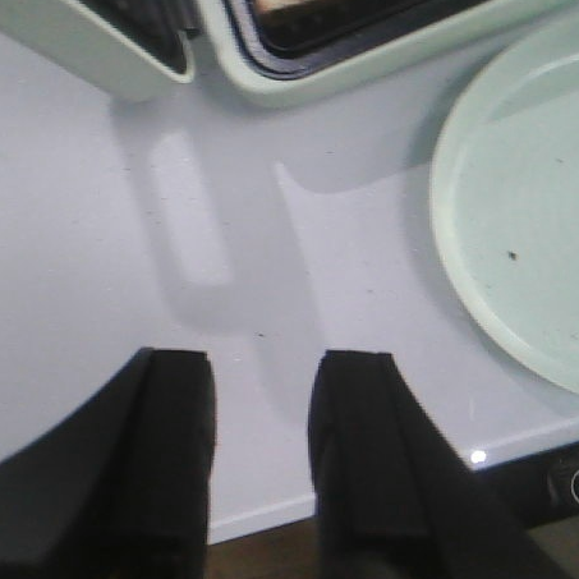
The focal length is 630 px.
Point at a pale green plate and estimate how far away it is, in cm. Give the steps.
Pixel: (551, 183)
Edges: (551, 27), (551, 380)
Span in pixels = 380 - 27 = 353 px
Real span: about 17.2 cm
Distance from the camera = focal length * real span / span in pixels = 630 * 17.2 / 353 = 30.7 cm
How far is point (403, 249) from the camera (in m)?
0.332
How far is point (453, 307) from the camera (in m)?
0.322
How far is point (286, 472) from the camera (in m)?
0.328
